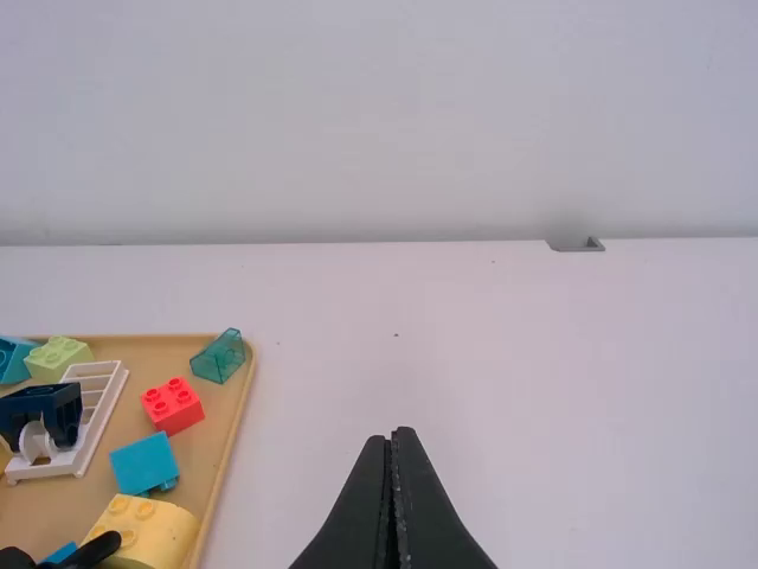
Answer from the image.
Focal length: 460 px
Q1. Which way should the gripper drift, right or left, to steer clear of the wooden tray near (49, 512)?
A1. right

Q2. Sorting by position in the frame with the lowest in the image listed first, which of the yellow brick near (159, 530) or the dark blue block near (56, 403) comes first?
A2. the yellow brick

Q3. If a hook dragged the wooden tray near (49, 512) horizontally until it reached the nearer side edge of the picture, would it move left or right?
A3. left

Q4. If the picture loses rows of pixels from its bottom, does the dark blue block near (56, 403) outlast the yellow brick near (159, 530)?
A4. yes

